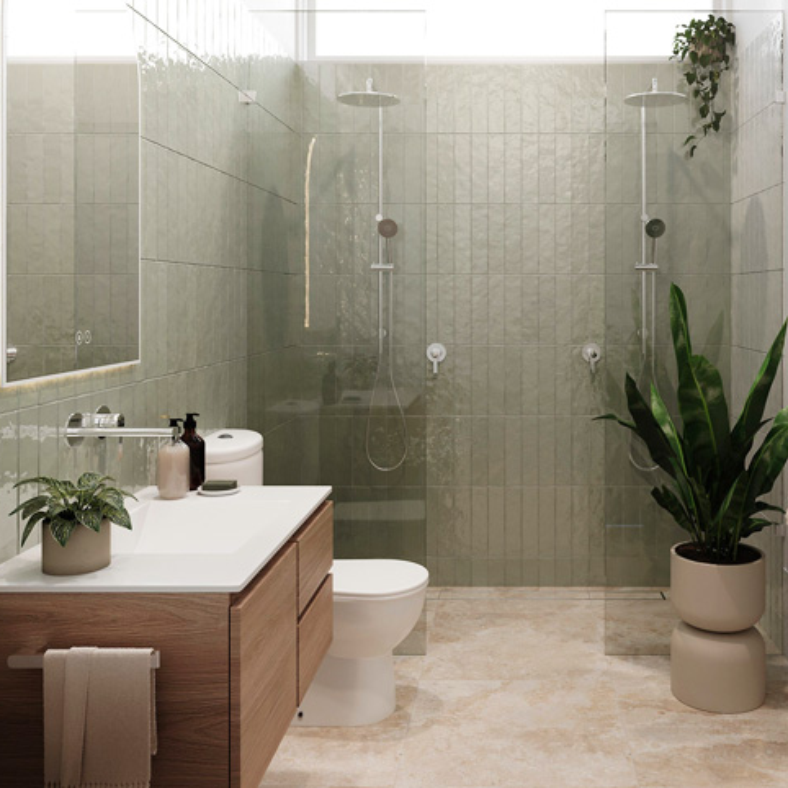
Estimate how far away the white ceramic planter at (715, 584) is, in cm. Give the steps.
Edge pixels: (668, 591), (766, 591)
Real span ~ 31.4 cm
Apparent span = 766 - 668 = 98 px
Focal length ~ 970 px
Depth = focal length * real span / apparent span = 970 * 31.4 / 98 = 310.8 cm
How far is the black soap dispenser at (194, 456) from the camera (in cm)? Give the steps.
Edge pixels: (188, 412), (200, 487)
Real span ~ 20.2 cm
Apparent span = sqrt((200 - 188)**2 + (487 - 412)**2) = 76 px
Depth = focal length * real span / apparent span = 970 * 20.2 / 76 = 257.8 cm
